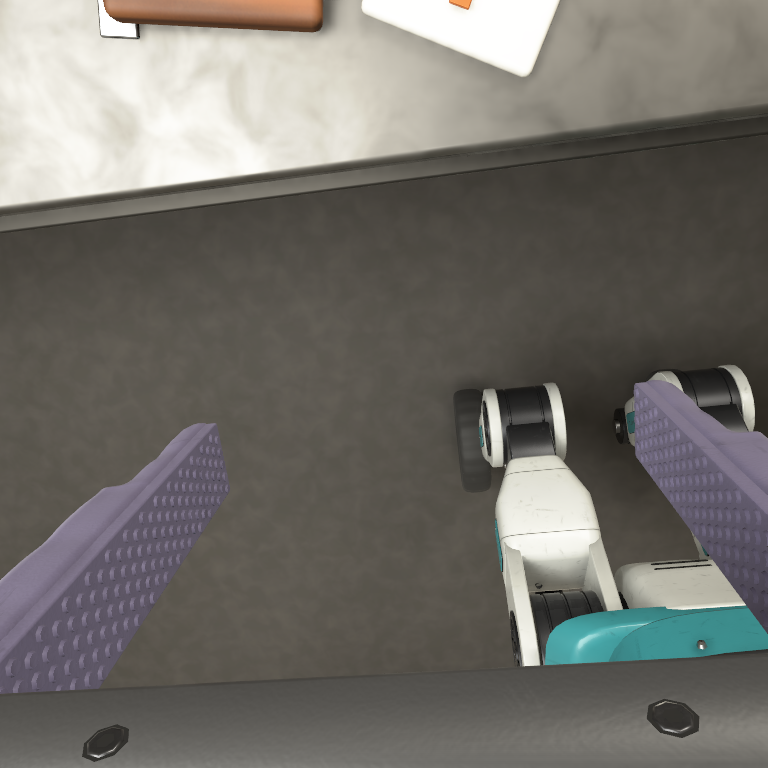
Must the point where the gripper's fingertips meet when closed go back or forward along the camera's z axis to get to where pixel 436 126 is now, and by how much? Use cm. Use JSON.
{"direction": "forward", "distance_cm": 32.3}

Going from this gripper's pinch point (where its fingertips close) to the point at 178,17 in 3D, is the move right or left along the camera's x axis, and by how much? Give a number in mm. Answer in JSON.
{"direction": "left", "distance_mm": 163}

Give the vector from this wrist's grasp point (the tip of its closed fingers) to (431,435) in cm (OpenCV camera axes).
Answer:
(9.3, 9.6, 125.1)

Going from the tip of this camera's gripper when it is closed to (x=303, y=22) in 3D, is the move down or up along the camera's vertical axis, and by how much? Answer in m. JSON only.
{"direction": "up", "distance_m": 0.285}

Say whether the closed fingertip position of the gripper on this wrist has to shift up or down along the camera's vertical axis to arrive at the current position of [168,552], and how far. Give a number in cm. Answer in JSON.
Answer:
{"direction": "down", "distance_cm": 2.5}

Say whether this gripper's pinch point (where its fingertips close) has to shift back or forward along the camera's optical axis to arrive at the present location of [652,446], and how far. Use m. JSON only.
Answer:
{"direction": "back", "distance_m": 0.023}

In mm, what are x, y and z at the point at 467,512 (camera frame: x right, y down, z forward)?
(190, 293, 1507)

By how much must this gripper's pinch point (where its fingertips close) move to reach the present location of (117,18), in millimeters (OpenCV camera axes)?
(-209, -287, 281)

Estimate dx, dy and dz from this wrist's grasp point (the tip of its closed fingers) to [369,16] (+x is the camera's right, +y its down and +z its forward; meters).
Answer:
(-0.023, -0.297, 0.297)

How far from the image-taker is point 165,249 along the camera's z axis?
1373 mm

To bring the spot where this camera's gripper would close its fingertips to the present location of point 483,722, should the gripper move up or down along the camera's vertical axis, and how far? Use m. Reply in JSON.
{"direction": "down", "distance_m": 0.017}

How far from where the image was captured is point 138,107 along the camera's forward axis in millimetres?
538

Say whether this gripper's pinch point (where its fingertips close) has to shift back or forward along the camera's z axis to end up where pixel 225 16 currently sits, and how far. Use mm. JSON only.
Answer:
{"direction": "forward", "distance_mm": 278}

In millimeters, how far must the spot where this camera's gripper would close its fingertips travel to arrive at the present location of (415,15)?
413

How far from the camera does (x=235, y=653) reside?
1.653 meters

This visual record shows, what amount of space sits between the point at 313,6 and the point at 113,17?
0.148 m

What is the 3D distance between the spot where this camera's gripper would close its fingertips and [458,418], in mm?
1063

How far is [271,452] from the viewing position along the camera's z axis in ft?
4.891
